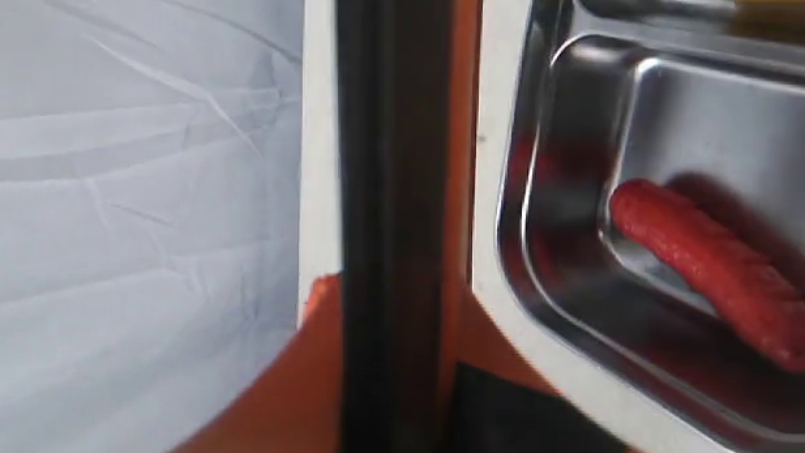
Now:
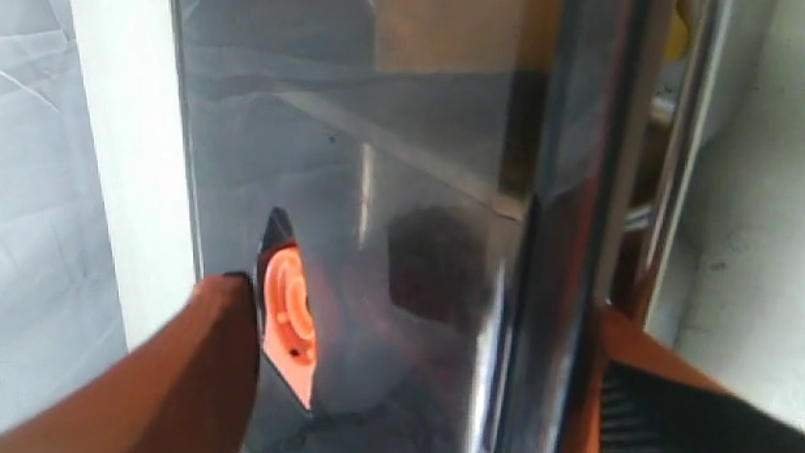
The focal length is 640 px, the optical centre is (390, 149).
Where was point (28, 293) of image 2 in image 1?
[209, 326]
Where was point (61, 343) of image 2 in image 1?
[226, 383]
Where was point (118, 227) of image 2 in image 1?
[312, 260]
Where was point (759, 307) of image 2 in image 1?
out of view
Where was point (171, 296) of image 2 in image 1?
hidden
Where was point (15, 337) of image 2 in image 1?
[191, 369]
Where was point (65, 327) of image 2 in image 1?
[232, 366]
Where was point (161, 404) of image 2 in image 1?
on the gripper
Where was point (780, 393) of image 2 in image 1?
out of view
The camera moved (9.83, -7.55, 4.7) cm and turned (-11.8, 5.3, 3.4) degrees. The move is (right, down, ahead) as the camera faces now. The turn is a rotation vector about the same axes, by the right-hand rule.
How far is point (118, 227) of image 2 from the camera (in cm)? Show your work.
Match in image 1: (312, 260)
Lens distortion: small
With the camera's turn undone = (312, 260) rotated by (11.8, -5.3, -3.4) degrees = (255, 134)
Disparity in x = 255 - 118 = 137 px
Pixels from centre = 255 - 390 = -135 px
Depth = (focal length * move right - pixels from centre * move ahead) / disparity = (640 * 9.83 - (-135) * 4.7) / 137 = (6291.2 - (-634.5)) / 137 = 6925.7 / 137 = 50.6 cm
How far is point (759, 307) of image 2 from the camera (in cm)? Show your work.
Match in image 1: out of view, so can't triangulate
Depth ≈ 14.7 cm
